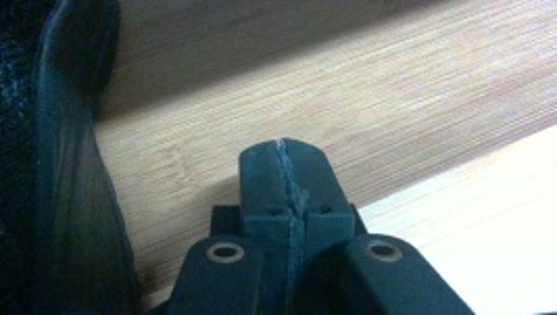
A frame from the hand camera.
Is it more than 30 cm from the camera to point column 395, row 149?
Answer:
nope
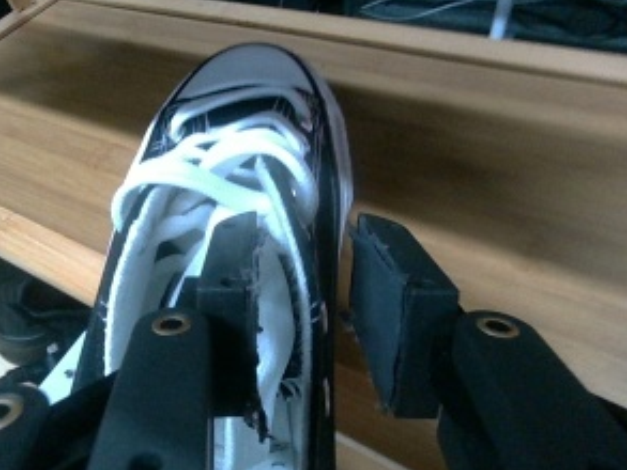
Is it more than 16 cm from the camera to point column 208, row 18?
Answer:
yep
